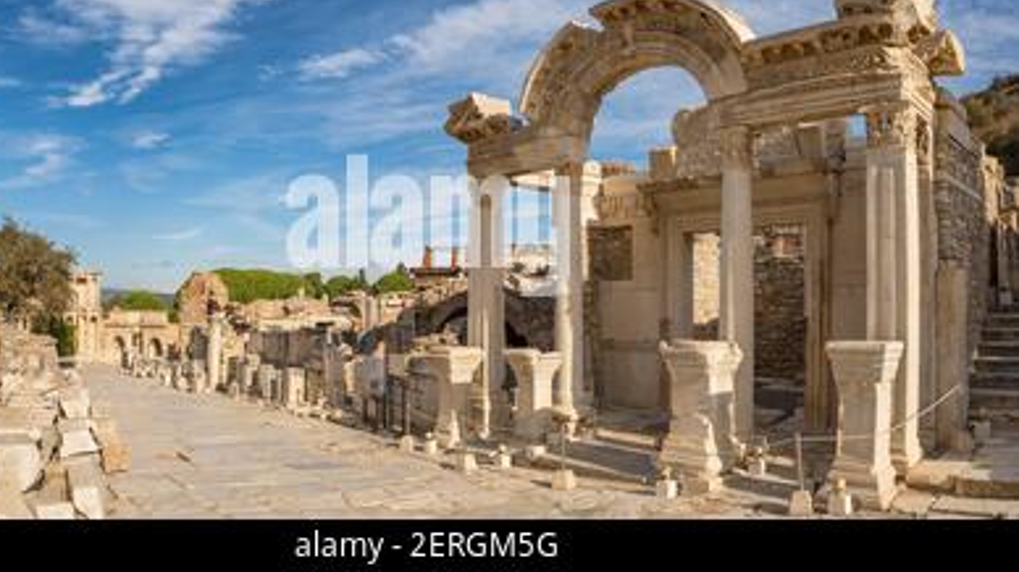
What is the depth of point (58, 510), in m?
7.93
